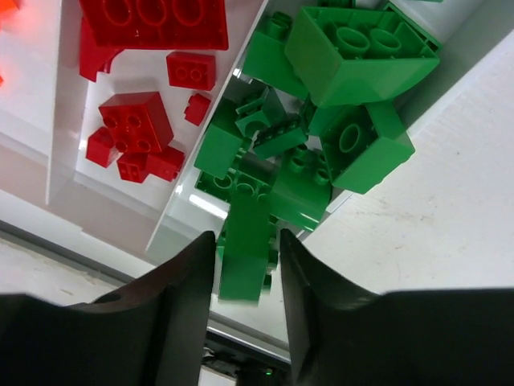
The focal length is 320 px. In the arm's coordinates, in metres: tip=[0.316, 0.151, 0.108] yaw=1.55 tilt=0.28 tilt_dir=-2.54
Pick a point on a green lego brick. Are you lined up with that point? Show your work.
Green lego brick: at (354, 56)
Going straight down, the gripper lands at: (247, 236)
Gap right in the picture ~ 0.037 m
Gap up in the picture ~ 0.078 m
Picture right, in the arm's axes = (cos(yaw), sin(yaw)) = (cos(1.55), sin(1.55)) = (0.021, 1.000)
Picture up, in the arm's axes = (-sin(yaw), cos(yaw)) = (-1.000, 0.021)
Move = gap right * picture right + gap up * picture up = 0.037 * (0.021, 1.000) + 0.078 * (-1.000, 0.021) = (-0.077, 0.039) m
Target = tip + move = (0.316, 0.151) + (-0.077, 0.039) = (0.239, 0.190) m
Length of the move = sqrt((-0.077)**2 + 0.039**2) = 0.086 m
Lined up (within 0.02 m)? 0.086 >= 0.02, so no
